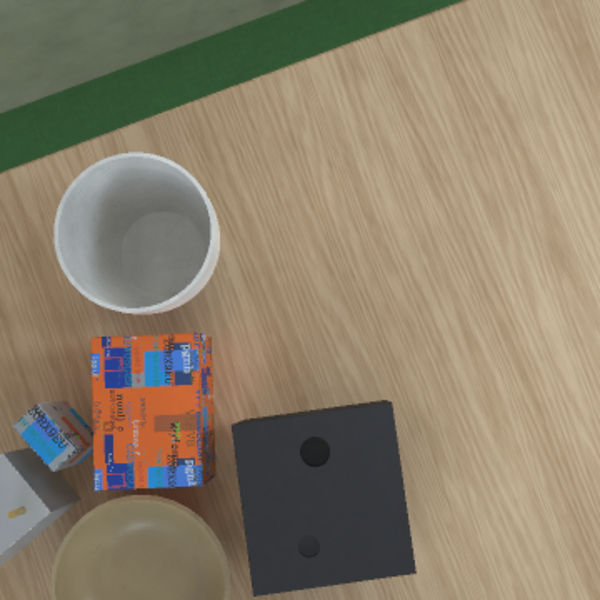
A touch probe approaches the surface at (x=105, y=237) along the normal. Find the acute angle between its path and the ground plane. 19°
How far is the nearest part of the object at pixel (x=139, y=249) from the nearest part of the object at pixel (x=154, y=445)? 12 mm
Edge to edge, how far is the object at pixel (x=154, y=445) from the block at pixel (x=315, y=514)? 19 mm
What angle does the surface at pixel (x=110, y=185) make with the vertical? 7°
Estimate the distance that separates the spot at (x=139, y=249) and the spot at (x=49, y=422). 129 mm
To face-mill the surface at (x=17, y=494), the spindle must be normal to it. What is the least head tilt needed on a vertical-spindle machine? 0°
